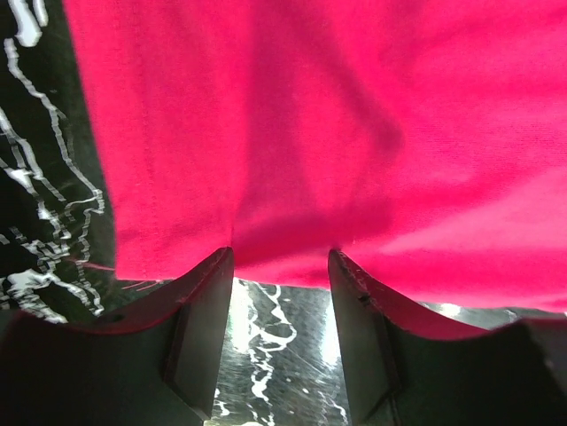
Question: depth from camera for the hem at (292, 277)
Use cm. Format: JSON
Answer: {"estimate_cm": 16}

Question: does the gripper's pointing line pass within 4 cm of the hem at (292, 277)
Format: JSON
Answer: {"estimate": true}

